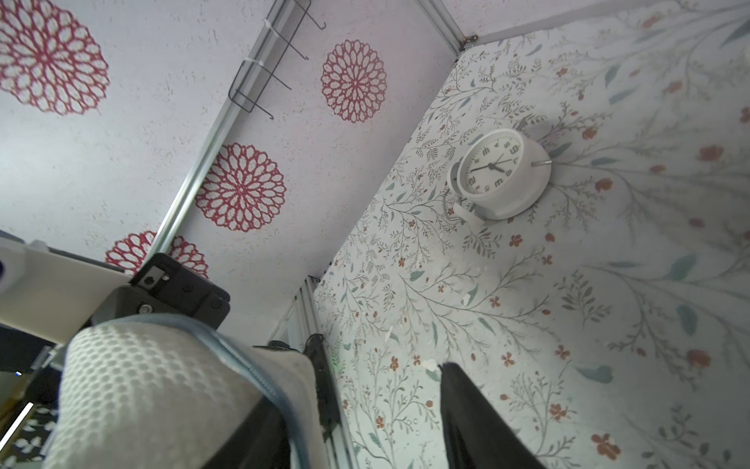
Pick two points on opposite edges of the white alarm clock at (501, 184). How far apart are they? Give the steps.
True span ≈ 11.9 cm
Opposite edges: (472, 145), (522, 211)
Apparent span = √((522 − 472)² + (211 − 145)²) = 83 px
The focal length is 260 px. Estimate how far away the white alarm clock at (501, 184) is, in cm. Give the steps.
Distance = focal length × true span / apparent span = 260 × 11.9 / 83 = 37.3 cm
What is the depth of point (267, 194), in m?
0.680
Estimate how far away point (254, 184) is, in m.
0.658
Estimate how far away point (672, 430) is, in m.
0.194
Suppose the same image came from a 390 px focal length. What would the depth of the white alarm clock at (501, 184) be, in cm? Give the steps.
Distance = focal length × true span / apparent span = 390 × 11.9 / 83 = 55.9 cm
